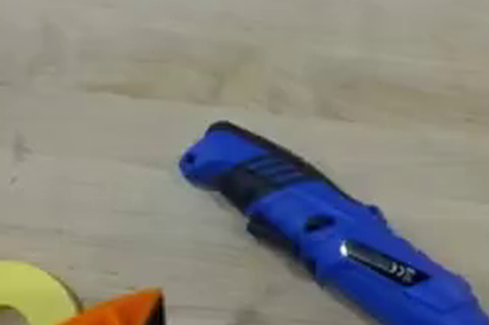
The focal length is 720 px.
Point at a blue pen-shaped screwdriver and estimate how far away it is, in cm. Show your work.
Pixel: (338, 264)
Edges: (323, 286), (378, 212)
Size in the image = sqrt((378 - 323)^2 + (286 - 212)^2) = 92 px
True size: about 5.4 cm
Depth = focal length * true size / size in the image = 720 * 5.4 / 92 = 42.3 cm
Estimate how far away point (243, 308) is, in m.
0.436
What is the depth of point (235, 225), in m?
0.447
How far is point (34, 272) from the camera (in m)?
0.417
